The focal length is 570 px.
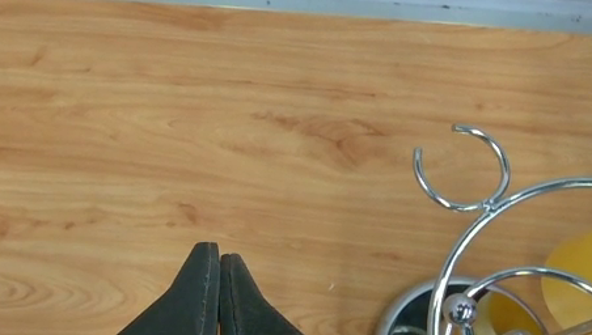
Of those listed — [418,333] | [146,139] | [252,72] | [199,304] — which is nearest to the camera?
[199,304]

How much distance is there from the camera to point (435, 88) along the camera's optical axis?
0.59 m

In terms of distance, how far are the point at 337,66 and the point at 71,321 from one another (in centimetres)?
35.9

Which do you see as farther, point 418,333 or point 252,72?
point 252,72

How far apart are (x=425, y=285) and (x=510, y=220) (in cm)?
10.8

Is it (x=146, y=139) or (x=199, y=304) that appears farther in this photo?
(x=146, y=139)

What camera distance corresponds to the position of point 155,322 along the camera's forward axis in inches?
3.59

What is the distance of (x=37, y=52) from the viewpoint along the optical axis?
23.00 inches

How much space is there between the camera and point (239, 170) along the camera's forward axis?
54.0 cm

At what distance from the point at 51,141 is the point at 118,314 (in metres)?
0.19

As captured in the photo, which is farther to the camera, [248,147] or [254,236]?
[248,147]

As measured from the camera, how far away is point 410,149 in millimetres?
559

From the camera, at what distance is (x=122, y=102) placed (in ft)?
1.85

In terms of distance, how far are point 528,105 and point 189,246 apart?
35.6 cm

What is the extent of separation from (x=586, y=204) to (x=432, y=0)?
26.3 centimetres

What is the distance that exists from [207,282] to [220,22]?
53.2 cm

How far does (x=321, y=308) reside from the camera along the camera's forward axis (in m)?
0.49

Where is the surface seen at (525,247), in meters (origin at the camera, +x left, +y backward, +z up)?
(-0.200, -0.525, -0.072)

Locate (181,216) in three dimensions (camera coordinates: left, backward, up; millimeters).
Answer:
(108, -517, -46)

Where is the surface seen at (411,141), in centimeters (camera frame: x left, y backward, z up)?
(-10.8, -56.3, 2.4)

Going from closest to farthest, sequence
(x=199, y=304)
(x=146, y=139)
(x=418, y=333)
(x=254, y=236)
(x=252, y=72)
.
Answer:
(x=199, y=304) < (x=418, y=333) < (x=254, y=236) < (x=146, y=139) < (x=252, y=72)

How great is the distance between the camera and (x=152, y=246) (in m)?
0.50

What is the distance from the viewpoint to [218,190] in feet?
1.74
